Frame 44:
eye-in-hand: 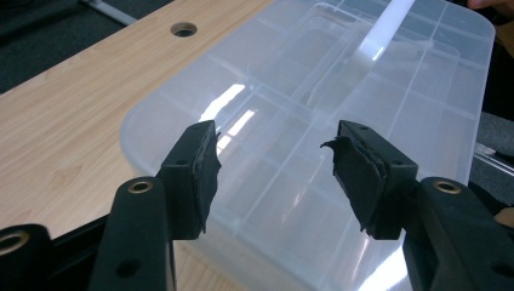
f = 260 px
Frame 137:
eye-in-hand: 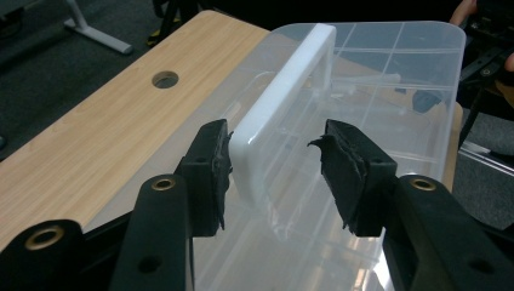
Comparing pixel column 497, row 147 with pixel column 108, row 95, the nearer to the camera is pixel column 108, row 95.
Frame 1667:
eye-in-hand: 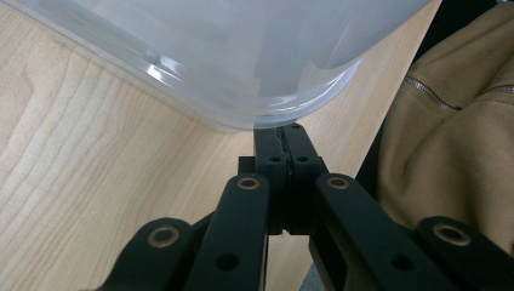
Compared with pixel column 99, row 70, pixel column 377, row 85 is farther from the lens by 4.4 cm.
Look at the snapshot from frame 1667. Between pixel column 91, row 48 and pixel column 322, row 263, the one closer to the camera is pixel column 322, row 263.
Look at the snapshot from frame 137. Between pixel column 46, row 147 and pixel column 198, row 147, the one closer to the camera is pixel column 198, row 147.
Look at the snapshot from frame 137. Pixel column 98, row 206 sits 35.6 cm from the camera.
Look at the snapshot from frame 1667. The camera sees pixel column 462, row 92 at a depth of 27.6 cm.
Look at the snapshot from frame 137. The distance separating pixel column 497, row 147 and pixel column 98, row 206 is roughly 159.3 cm.
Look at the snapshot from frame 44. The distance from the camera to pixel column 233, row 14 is 54.2 cm.
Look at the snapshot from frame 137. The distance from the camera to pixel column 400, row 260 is 7.0 cm.
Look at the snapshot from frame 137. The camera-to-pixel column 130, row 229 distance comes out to 5.7 cm.
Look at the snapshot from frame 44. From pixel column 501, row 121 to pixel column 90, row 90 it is 173.3 cm.
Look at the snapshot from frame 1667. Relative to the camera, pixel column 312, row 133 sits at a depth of 22.2 cm.
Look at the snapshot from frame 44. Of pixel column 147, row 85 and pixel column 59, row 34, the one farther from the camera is pixel column 59, row 34.
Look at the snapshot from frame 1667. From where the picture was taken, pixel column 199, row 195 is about 20.3 cm away.
